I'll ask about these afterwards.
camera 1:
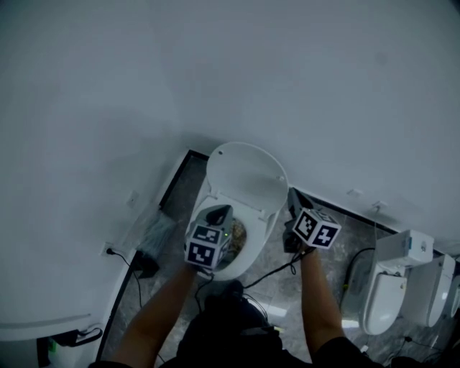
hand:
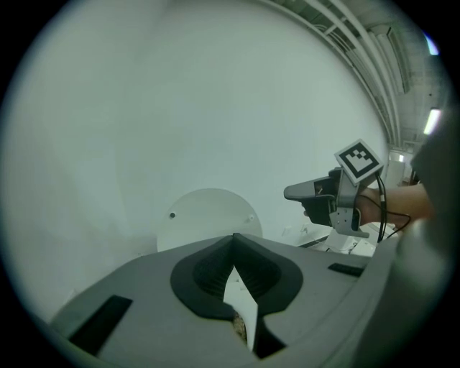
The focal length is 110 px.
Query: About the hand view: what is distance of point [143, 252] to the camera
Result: 61.8 centimeters
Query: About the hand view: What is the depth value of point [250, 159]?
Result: 58.4 centimeters
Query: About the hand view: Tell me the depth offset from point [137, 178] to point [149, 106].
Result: -8.5 centimeters
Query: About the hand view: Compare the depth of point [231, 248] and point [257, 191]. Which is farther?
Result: point [257, 191]
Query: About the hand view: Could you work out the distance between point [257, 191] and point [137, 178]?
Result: 70.4 centimeters
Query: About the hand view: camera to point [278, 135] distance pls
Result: 57.4 centimeters
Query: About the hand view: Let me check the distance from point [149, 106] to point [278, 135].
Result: 71.7 centimeters
